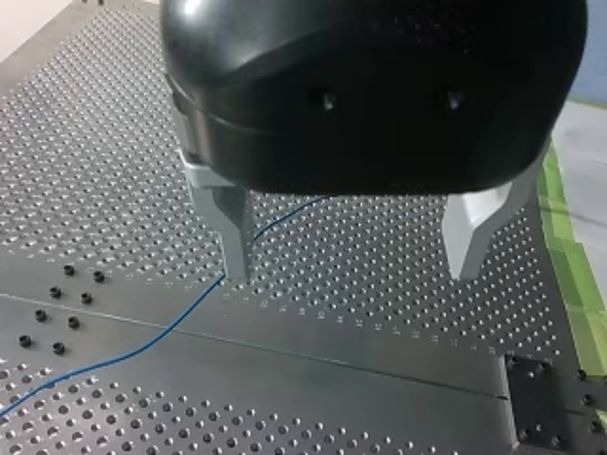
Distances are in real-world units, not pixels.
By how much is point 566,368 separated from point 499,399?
0.303 ft

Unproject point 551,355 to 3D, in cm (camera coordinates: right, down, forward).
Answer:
(25.8, 13.3, 59.7)

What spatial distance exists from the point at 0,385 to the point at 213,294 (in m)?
0.203

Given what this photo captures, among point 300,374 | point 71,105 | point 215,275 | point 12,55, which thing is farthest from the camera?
point 12,55

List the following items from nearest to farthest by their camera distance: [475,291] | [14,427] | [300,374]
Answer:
1. [14,427]
2. [300,374]
3. [475,291]

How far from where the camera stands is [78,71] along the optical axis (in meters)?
0.866

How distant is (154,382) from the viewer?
1.646 ft

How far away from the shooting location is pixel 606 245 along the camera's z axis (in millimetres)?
762

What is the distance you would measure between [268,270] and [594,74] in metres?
0.950

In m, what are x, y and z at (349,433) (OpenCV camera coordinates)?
(0.040, 0.179, 0.495)

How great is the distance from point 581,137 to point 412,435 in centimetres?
69.0

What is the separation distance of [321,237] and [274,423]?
24.9 cm

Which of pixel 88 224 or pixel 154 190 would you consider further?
pixel 154 190

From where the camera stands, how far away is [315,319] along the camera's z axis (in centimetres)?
58.4

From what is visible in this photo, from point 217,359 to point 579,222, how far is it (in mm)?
540

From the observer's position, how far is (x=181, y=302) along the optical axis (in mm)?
572

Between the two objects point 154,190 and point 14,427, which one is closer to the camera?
point 14,427

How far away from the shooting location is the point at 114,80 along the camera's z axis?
2.833ft

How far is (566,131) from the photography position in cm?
97.8

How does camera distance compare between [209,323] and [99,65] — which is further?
[99,65]

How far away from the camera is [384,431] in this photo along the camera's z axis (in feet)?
1.645

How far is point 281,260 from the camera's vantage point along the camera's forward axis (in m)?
0.638

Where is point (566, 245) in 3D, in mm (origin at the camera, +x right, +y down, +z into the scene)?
(338, 23, 743)
